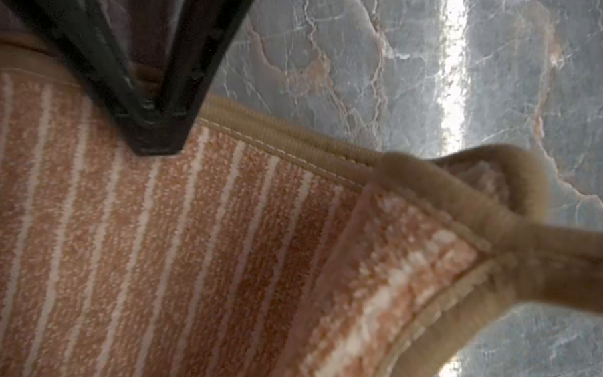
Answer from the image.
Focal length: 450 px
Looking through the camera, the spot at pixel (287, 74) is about 16.9 cm away.
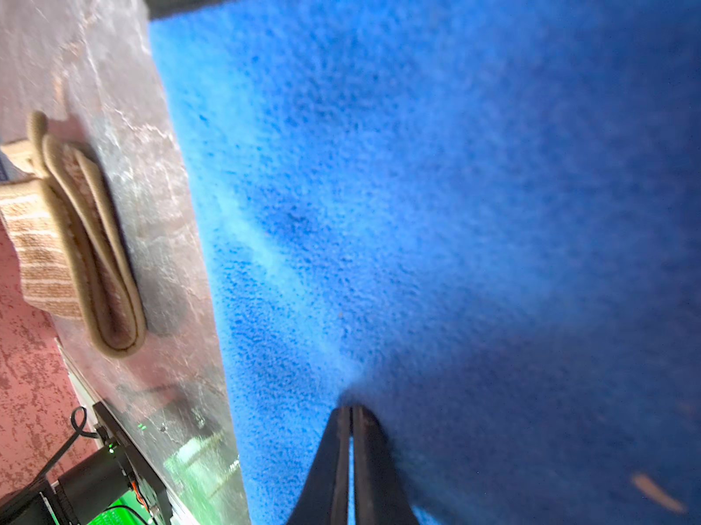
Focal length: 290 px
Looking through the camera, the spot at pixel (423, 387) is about 7.9 cm away.
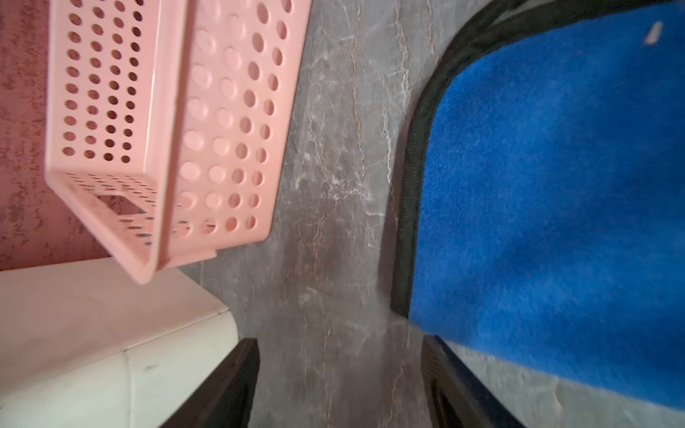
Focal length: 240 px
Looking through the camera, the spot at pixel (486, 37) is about 11.0 cm away.
